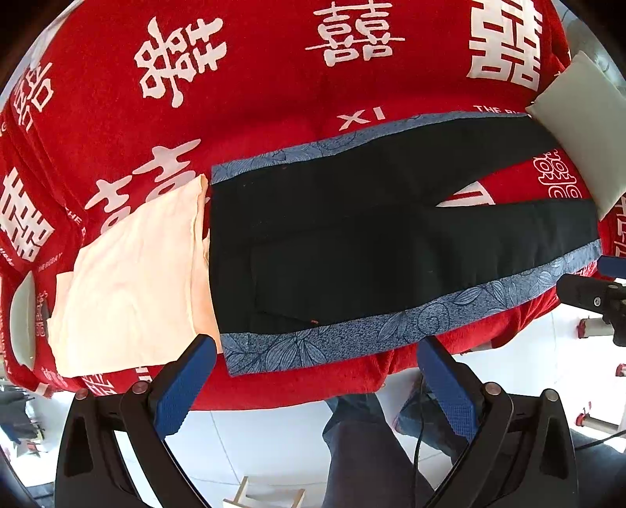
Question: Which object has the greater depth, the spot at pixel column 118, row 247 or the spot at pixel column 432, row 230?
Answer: spot at pixel column 118, row 247

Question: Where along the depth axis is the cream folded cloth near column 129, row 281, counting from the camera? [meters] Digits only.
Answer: 0.376

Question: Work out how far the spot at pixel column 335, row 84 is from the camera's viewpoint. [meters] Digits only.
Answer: 0.393

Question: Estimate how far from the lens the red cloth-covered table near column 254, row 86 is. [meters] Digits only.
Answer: 0.367

